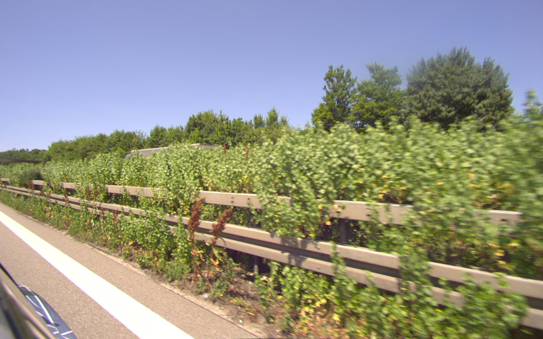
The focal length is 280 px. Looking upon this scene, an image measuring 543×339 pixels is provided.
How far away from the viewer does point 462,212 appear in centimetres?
207

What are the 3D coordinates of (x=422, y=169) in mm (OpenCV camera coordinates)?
(1361, 3, 2470)

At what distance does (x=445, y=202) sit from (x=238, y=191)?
2.58 metres

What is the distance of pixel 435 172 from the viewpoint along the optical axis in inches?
82.0

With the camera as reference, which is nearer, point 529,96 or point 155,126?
point 529,96

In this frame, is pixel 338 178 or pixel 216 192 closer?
pixel 338 178

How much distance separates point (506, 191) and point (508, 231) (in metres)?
0.41

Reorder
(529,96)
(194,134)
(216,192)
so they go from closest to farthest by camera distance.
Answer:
(529,96) < (216,192) < (194,134)

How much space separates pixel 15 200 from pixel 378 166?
17241 millimetres

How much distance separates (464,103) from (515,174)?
24.0m

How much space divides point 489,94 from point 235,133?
1161 inches

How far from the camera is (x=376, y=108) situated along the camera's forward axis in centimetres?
2616

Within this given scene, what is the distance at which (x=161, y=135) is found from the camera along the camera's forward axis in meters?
54.3

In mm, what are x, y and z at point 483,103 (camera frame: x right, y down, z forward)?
(16062, -4707, 20934)

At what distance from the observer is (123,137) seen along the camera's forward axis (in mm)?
67325

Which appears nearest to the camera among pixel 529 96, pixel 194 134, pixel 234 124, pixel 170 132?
pixel 529 96

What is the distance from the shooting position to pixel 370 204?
2.70 metres

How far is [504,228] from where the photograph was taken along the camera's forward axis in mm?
1985

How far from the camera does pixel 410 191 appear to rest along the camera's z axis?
2658 millimetres

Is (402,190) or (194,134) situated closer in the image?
(402,190)

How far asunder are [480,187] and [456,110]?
24125mm

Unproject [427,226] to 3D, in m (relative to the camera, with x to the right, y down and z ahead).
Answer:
(1.22, 0.43, 2.16)

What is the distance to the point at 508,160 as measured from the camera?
2079mm
